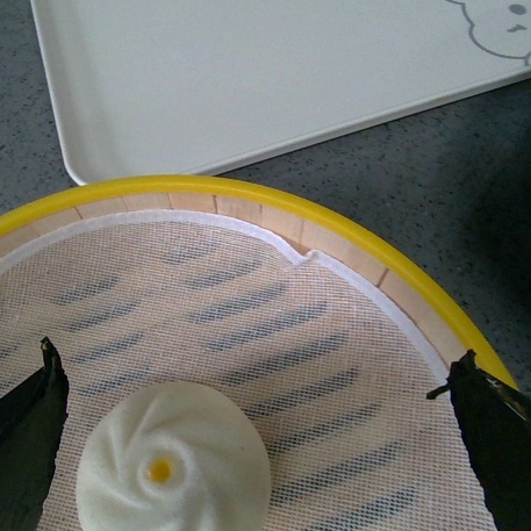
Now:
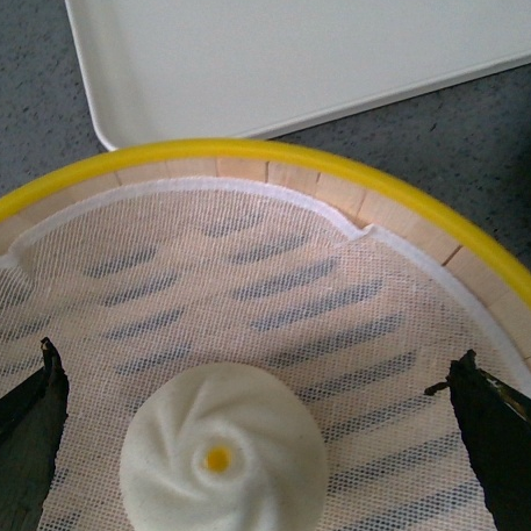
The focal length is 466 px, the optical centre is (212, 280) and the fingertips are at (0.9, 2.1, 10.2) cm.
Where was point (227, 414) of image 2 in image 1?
[171, 429]
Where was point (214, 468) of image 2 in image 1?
[157, 479]
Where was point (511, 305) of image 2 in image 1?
[434, 322]
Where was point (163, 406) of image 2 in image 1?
[114, 423]
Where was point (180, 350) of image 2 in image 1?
[139, 371]
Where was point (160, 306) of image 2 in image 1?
[121, 330]
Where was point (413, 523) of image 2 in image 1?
[354, 529]
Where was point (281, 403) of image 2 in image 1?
[225, 418]
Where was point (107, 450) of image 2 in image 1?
[69, 468]
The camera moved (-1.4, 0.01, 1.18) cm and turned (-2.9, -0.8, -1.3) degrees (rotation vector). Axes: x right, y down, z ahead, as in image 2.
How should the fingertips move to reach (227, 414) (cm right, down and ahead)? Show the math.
Match in image 1: (171, 429)
Lens distortion: small
With the camera's turn undone = (171, 429) rotated by (2.9, 0.8, 1.3) degrees = (175, 402)
Disparity in x = 175 - 227 = -52 px
Pixels from centre = 175 - 212 = -37 px
Depth = (focal length × move right - pixels from centre × move ahead) / disparity = (466 × (-1.4) - (-37) × 1.18) / (-52) = (-652.4 - (-43.66)) / (-52) = -608.74 / (-52) = 11.7 cm
Right of the camera = (x - centre x) × depth / focal length = (227 - 212) × 11.7 / 466 = 0.4 cm
Down from the camera = (y - centre y) × depth / focal length = (414 - 280) × 11.7 / 466 = 3.4 cm
Offset = (right, down, depth) - fingertips = (0.4, 3.4, 11.7) - (0.9, 2.1, 10.2) = (-0.5, 1.3, 1.5) cm
Between the fingers? no
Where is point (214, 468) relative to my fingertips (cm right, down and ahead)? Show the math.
Match in image 1: (157, 479)
Lens distortion: small
With the camera's turn undone = (157, 479) rotated by (2.9, 0.8, 1.3) degrees = (160, 450)
Disparity in x = 160 - 214 = -54 px
Pixels from centre = 160 - 212 = -52 px
Depth = (focal length × move right - pixels from centre × move ahead) / disparity = (466 × (-1.4) - (-52) × 1.18) / (-54) = (-652.4 - (-61.36)) / (-54) = -591.04 / (-54) = 10.9 cm
Right of the camera = (x - centre x) × depth / focal length = (214 - 212) × 10.9 / 466 = 0.0 cm
Down from the camera = (y - centre y) × depth / focal length = (468 - 280) × 10.9 / 466 = 4.4 cm
Offset = (right, down, depth) - fingertips = (0.0, 4.4, 10.9) - (0.9, 2.1, 10.2) = (-0.9, 2.3, 0.7) cm
Between the fingers? no
